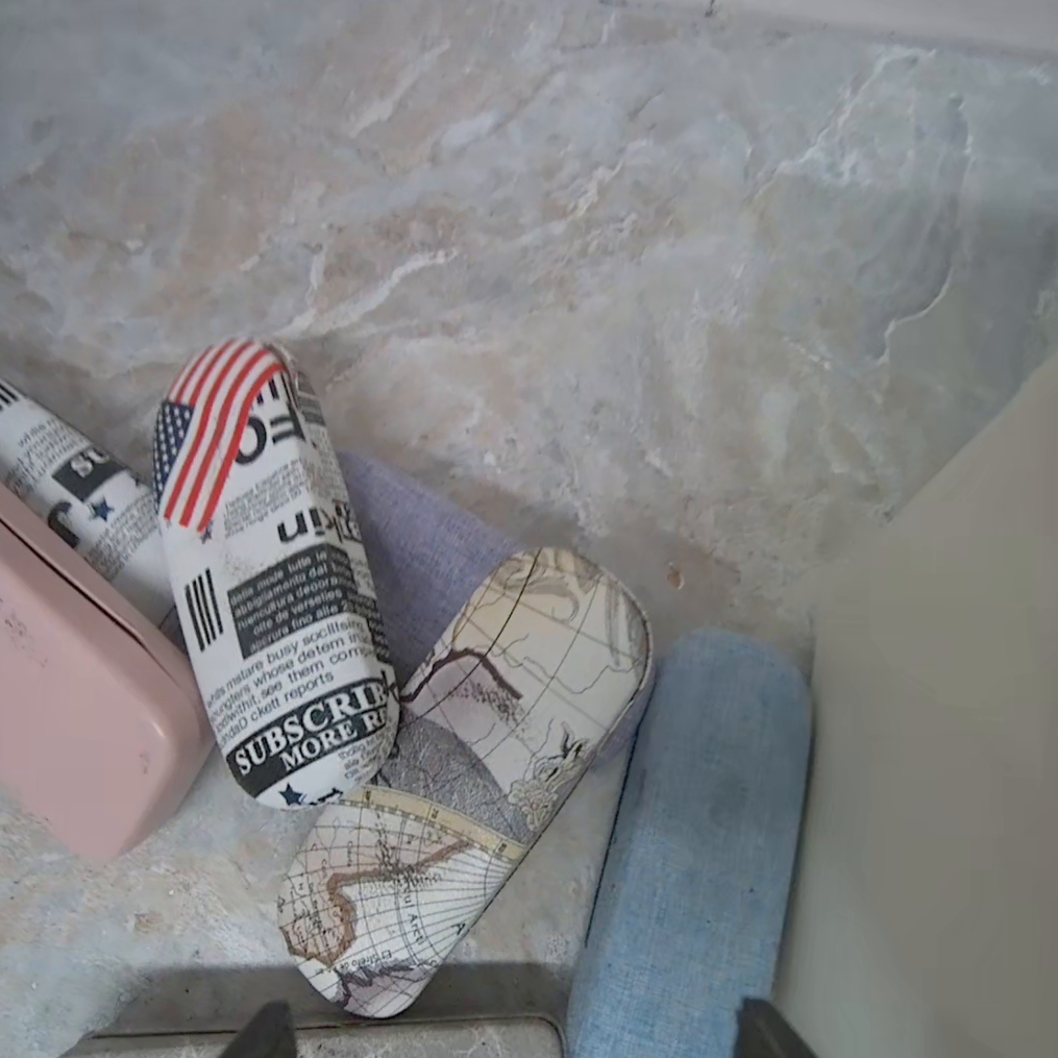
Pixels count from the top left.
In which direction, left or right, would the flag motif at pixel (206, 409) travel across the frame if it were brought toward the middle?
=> Right
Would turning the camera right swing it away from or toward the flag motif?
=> Away from
